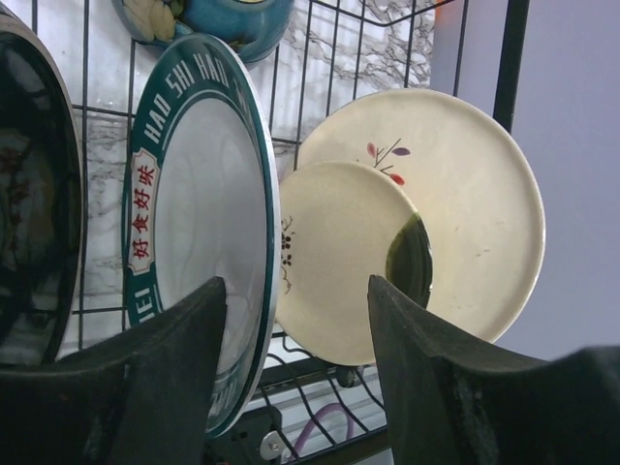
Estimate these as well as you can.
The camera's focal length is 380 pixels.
### Does the spot at pixel (55, 53) lie farther from the camera than the spot at pixel (197, 321)? True or false?
true

### Is the gap between the camera and the spot at pixel (591, 320) smaller than 30 inches? True or false?
true

### Tell me how far into the scene the spot at pixel (128, 434) sits, measured from the camera. Give it in inches. Roughly is fine.
3 inches

### Estimate the distance from the camera to the spot at pixel (144, 226). Give it in inches. Roughly is fine.
10 inches

### The spot at pixel (276, 29) closer than 6 inches to the lens? True or false?
false

### For this image, determine the depth of the spot at pixel (535, 205). Give it in inches. Roughly is fine.
9 inches

